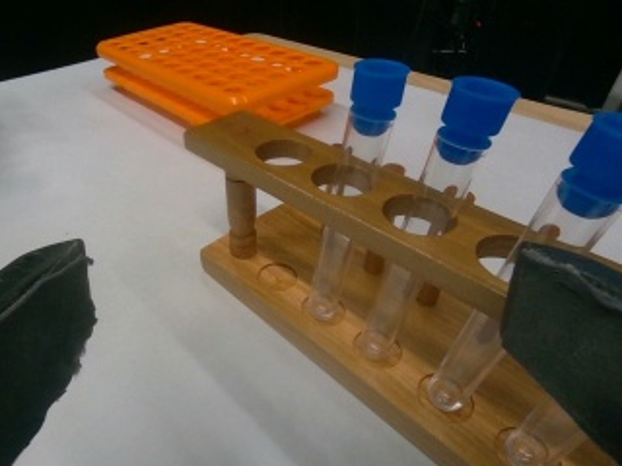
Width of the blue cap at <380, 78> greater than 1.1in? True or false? False
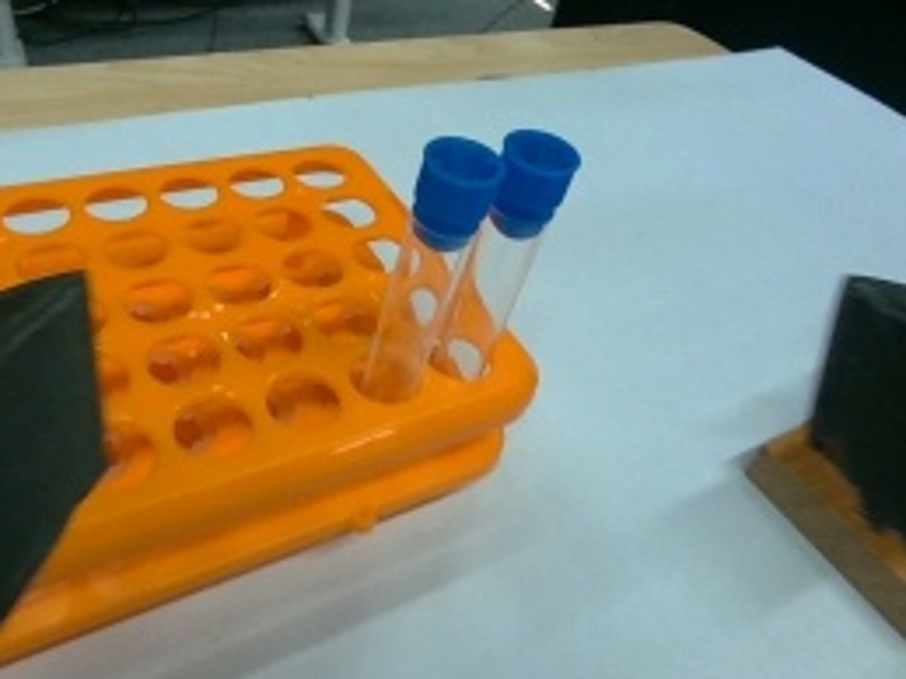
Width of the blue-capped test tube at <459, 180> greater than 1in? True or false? False
